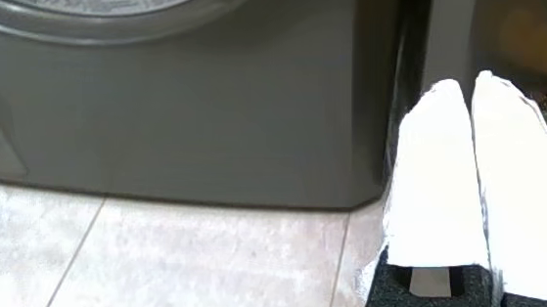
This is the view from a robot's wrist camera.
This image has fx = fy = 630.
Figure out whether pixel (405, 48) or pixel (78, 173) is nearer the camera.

Pixel (405, 48)

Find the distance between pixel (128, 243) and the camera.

~35.2 in

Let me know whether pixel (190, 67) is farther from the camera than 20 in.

Yes

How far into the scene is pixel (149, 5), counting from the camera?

~27.5 in

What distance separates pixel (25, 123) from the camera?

~33.2 in

